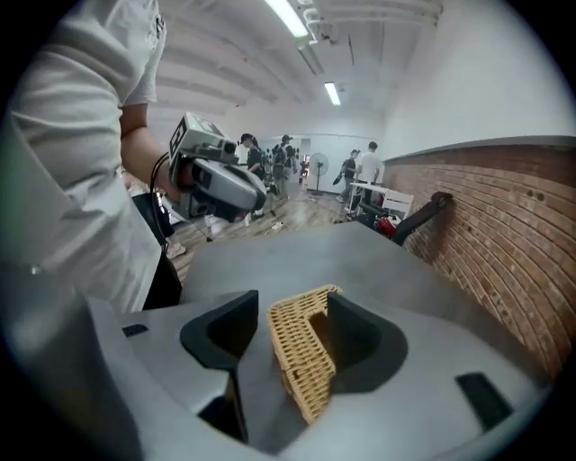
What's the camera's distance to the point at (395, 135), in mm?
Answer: 2114 mm
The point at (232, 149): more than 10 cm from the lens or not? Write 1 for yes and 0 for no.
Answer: 1
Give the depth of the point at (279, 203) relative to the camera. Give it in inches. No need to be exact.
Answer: 134 in
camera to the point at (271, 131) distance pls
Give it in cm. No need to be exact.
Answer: 399 cm
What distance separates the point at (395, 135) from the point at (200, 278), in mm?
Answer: 3655 mm
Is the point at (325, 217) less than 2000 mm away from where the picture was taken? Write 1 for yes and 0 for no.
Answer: 0
